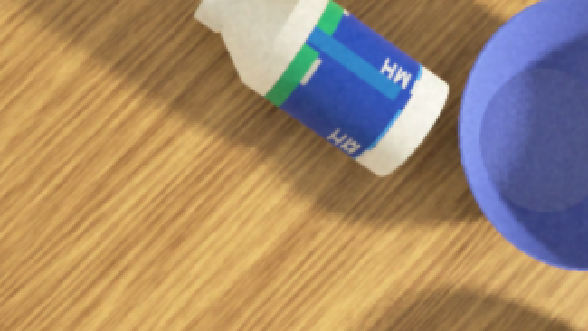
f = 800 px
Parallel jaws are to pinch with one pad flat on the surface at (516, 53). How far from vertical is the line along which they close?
approx. 50 degrees
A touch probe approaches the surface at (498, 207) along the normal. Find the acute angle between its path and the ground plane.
approx. 39 degrees
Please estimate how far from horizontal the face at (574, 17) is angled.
approx. 56 degrees
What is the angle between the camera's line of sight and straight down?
approx. 14 degrees
